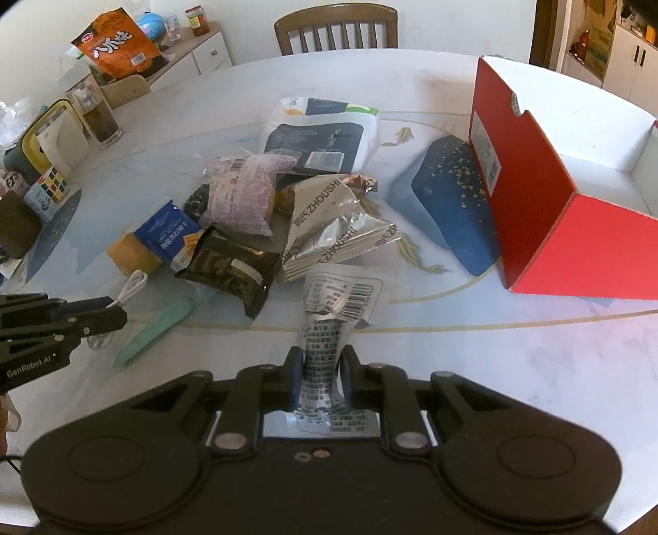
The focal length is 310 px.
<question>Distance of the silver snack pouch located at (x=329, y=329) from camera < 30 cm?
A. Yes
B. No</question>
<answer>A. Yes</answer>
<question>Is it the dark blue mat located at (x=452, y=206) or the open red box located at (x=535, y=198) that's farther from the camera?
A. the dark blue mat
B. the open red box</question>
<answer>A. the dark blue mat</answer>
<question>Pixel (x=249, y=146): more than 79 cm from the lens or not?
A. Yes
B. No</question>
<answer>B. No</answer>
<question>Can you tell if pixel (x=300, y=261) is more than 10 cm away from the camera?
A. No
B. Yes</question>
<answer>B. Yes</answer>
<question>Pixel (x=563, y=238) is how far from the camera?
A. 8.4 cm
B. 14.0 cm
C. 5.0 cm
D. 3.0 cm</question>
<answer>B. 14.0 cm</answer>
